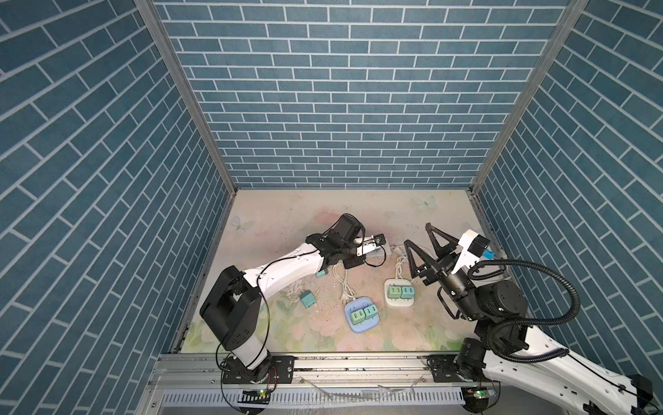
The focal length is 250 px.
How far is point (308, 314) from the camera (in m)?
0.860
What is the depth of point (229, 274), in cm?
46.5
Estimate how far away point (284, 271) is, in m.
0.514
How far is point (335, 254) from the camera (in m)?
0.613
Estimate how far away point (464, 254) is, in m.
0.495
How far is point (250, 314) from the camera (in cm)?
44.2
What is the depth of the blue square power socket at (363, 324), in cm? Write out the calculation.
Edge pixels: (347, 325), (379, 322)
Actual span ~ 10.5 cm
Apparent span = sqrt((379 - 347)**2 + (325 - 322)**2) = 32 px
Depth = focal length * actual span / apparent span = 250 * 10.5 / 32 = 82.0 cm
